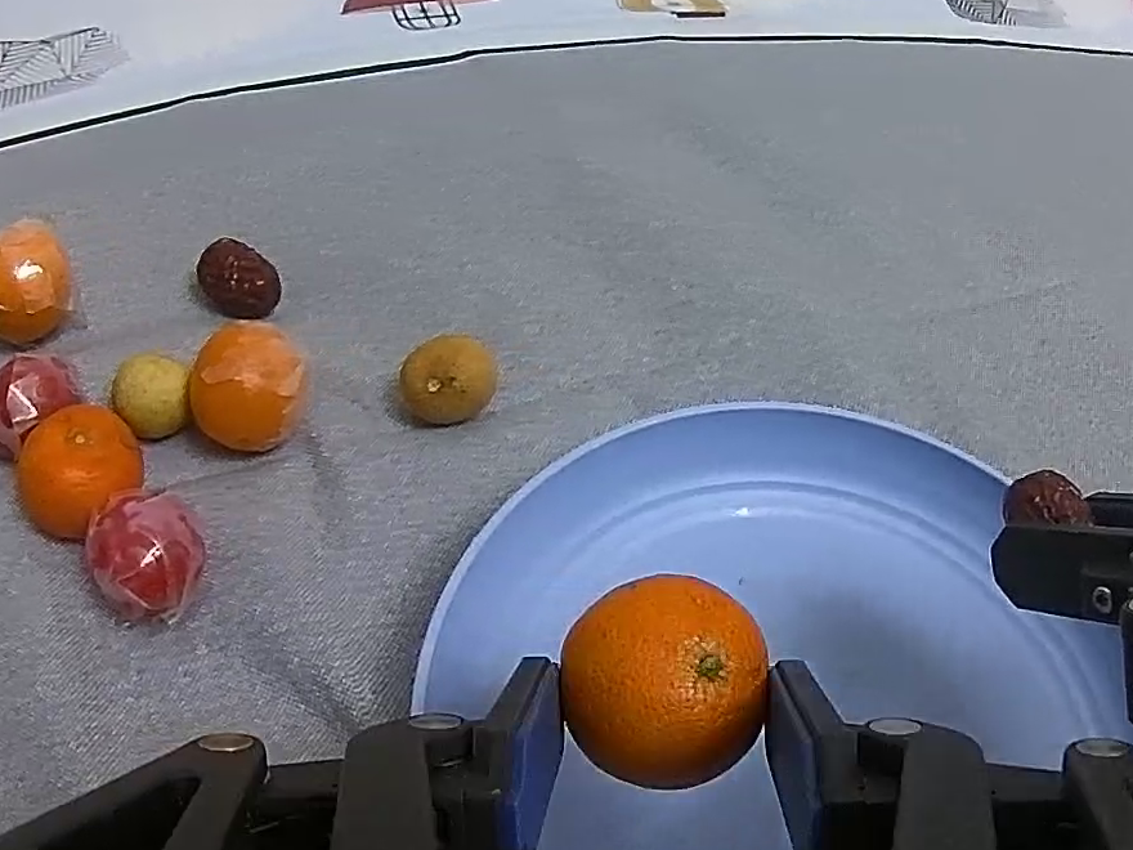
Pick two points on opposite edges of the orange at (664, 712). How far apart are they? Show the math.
Actual span ≈ 3.5 cm
Edges: (664, 576), (664, 787)
Span in the image = 787 - 576 = 211 px
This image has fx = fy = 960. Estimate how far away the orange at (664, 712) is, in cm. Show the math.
Distance from the camera = focal length × actual span / span in the image = 960 × 3.5 / 211 = 15.9 cm
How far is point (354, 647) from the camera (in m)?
0.232
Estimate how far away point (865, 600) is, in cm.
26.7
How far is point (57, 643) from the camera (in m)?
0.210
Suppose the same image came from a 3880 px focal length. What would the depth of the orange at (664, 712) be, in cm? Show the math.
Distance from the camera = focal length × actual span / span in the image = 3880 × 3.5 / 211 = 64.4 cm
